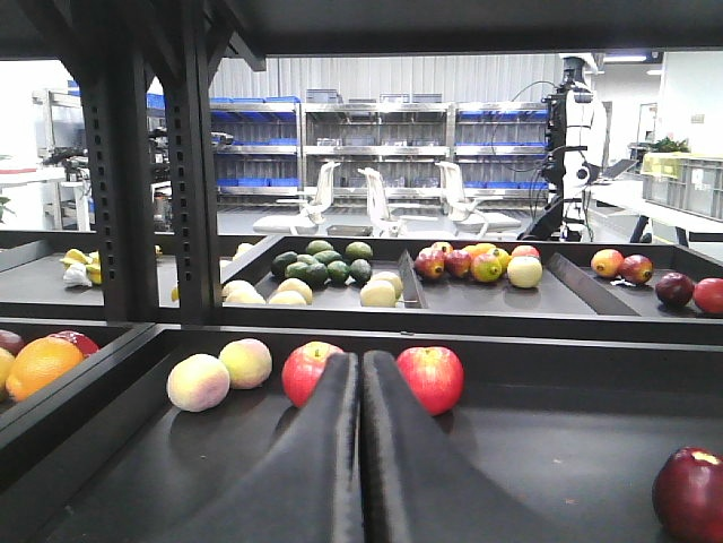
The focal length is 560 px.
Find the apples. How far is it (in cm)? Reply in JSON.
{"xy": [432, 377], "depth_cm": 73.5}
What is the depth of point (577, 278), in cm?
135.7
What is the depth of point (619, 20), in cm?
111.7
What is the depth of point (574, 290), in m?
1.363
